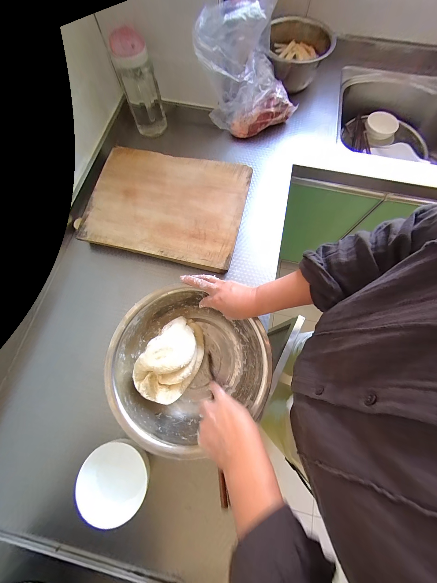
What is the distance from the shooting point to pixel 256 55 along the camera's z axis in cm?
56.1

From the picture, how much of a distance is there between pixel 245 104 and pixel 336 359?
71.1 centimetres

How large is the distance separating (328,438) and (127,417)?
1.004ft

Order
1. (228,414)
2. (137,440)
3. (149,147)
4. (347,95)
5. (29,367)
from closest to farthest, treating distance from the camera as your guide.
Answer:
(228,414), (137,440), (29,367), (149,147), (347,95)

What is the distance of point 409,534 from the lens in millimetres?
116

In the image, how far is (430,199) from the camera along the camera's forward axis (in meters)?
0.628

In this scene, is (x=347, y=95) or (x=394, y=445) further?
(x=347, y=95)

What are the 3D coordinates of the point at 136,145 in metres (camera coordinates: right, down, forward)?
(-0.274, -0.487, 0.687)

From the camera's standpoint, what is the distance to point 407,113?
2.591 feet

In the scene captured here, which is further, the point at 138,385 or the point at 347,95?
the point at 347,95

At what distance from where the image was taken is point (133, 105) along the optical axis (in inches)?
22.41

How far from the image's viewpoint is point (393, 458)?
0.468 ft

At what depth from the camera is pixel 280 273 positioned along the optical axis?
1331 millimetres

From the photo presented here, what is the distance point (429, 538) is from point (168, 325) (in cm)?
38.5

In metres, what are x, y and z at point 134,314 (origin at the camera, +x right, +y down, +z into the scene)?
(-0.160, 0.044, 0.393)

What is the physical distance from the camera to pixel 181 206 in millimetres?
522

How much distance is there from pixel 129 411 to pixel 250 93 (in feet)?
2.636

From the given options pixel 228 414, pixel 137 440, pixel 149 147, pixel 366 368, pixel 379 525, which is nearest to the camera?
pixel 379 525

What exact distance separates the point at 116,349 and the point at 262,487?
302 millimetres

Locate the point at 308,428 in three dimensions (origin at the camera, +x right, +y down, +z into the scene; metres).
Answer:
(0.098, 0.149, 0.224)

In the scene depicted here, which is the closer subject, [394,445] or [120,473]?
[394,445]

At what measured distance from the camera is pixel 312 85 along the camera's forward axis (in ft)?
2.342

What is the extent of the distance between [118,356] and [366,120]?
1186 millimetres
